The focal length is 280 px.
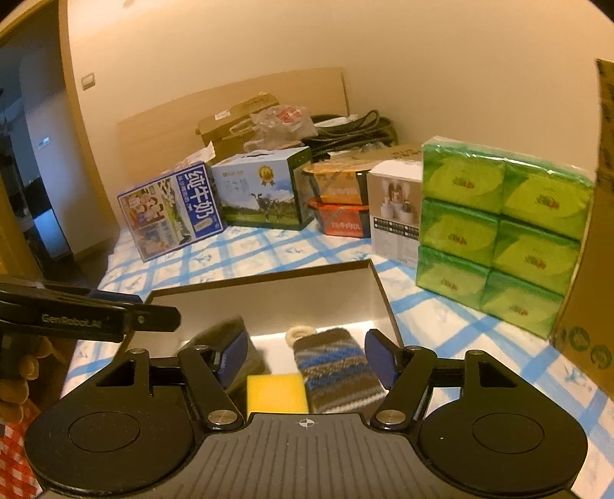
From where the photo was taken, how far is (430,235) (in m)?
0.43

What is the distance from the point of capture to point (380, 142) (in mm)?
1171

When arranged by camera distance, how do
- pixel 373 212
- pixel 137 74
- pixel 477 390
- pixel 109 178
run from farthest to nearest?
1. pixel 109 178
2. pixel 137 74
3. pixel 373 212
4. pixel 477 390

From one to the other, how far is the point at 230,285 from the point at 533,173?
0.45 meters

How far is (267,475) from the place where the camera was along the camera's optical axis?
0.04 m

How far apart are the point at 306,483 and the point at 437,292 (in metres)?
0.48

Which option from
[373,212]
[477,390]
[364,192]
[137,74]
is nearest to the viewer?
[477,390]

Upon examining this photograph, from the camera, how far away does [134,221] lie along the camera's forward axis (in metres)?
0.72

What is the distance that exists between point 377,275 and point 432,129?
1023 millimetres

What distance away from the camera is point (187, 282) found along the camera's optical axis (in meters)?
0.64

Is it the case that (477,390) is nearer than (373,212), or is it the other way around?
(477,390)

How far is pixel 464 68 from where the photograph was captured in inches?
29.18

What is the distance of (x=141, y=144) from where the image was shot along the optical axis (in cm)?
126.5

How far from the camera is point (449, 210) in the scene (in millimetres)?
388

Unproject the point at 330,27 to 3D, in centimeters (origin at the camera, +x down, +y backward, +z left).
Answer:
(-147.4, -132.3, -14.5)

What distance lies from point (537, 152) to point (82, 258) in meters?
3.60

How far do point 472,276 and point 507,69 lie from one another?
0.78m

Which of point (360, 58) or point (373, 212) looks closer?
point (373, 212)

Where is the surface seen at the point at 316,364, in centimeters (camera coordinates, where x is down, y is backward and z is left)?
(12.6, -34.9, -1.3)

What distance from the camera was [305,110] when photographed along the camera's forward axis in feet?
3.81

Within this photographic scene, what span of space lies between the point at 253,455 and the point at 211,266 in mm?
679

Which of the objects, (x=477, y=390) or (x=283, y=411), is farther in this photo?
(x=283, y=411)

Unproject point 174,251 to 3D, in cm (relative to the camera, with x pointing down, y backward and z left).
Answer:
(-3.9, -80.1, 40.1)
